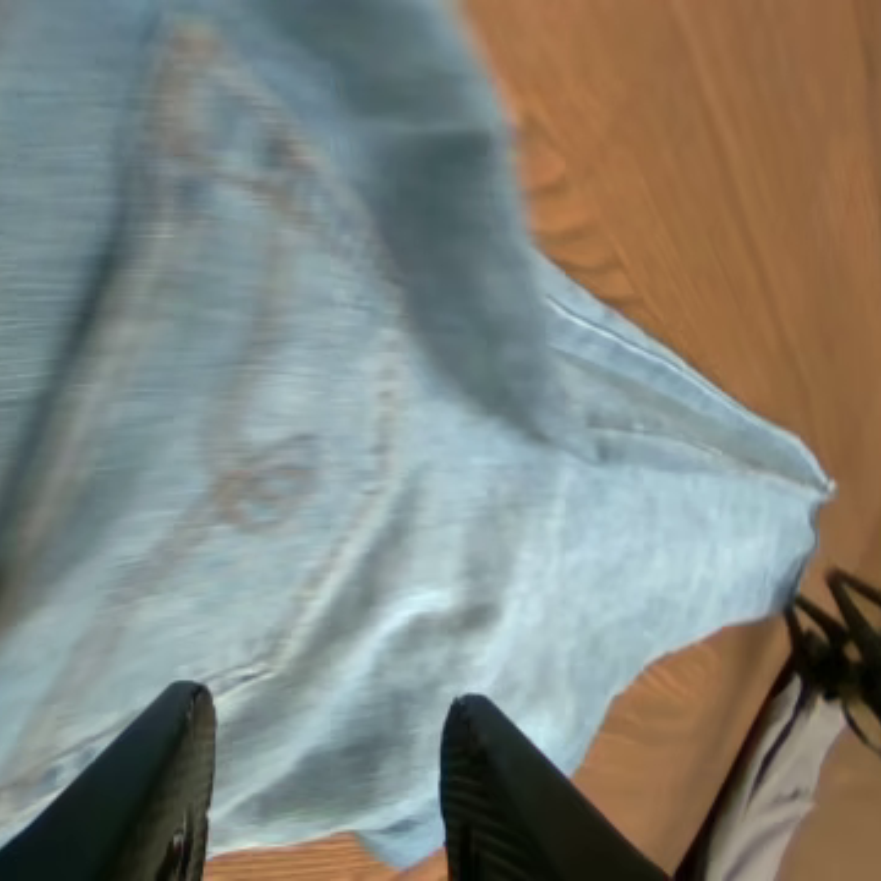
What's the sideways correction so the jaws line up with the denim, in cm?
left 5.3

Project the fingertip-to-denim vector onto the approach axis: how long is it, in cm?
9.5

